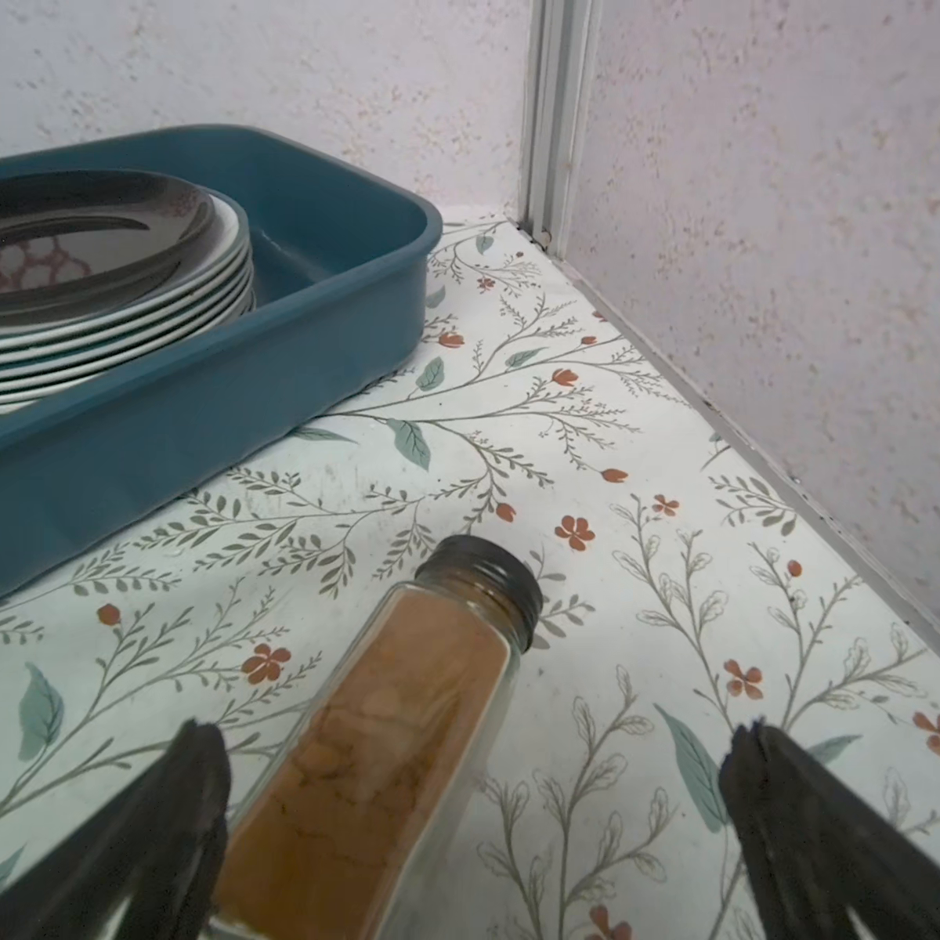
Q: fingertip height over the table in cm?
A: 8 cm.
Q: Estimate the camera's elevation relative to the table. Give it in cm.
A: 18 cm.
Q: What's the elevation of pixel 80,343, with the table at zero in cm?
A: 6 cm.
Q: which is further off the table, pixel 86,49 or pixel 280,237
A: Pixel 86,49.
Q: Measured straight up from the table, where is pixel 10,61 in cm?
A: 10 cm.
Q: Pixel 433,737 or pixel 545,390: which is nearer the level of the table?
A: Pixel 545,390.
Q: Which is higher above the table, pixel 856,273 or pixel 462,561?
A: Pixel 856,273.
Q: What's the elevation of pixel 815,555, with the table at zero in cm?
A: 0 cm.
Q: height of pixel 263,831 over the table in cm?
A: 4 cm.
